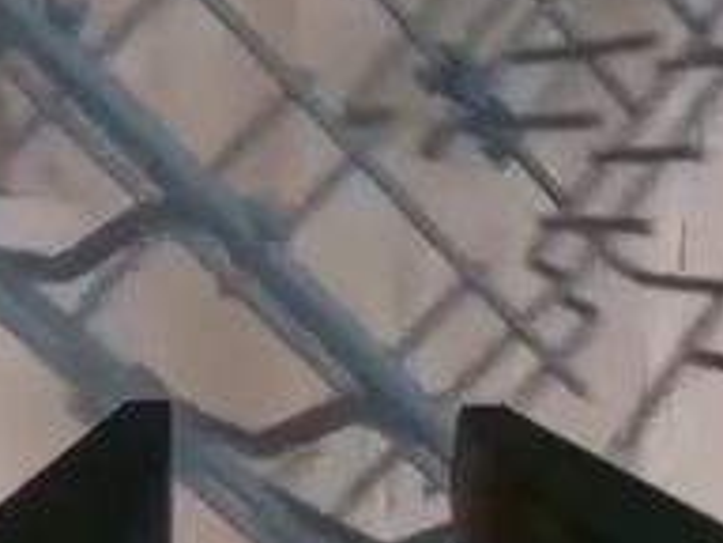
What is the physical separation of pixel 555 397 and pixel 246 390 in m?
0.104

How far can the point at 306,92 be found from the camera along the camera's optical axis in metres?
0.336

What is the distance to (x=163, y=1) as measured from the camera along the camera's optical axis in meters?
0.314

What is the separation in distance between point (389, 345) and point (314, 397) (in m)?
0.028

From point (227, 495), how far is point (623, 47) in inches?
7.27

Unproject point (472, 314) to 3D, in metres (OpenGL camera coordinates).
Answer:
(0.031, -0.012, -0.368)

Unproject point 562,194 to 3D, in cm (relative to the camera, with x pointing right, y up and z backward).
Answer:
(6.0, 2.4, -38.1)

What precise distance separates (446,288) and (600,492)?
0.276 metres

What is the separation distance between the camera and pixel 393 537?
1.178ft

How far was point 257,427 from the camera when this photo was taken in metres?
0.335

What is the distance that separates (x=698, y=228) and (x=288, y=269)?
148 mm

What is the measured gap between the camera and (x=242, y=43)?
12.82 inches

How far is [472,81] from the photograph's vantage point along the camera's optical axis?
363 millimetres

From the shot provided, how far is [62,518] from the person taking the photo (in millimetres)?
77

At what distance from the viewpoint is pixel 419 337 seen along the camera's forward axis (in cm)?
36.0

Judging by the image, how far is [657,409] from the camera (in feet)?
1.329

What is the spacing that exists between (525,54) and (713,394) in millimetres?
131

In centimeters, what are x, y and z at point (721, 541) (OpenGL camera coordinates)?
(2.2, -1.7, -8.1)
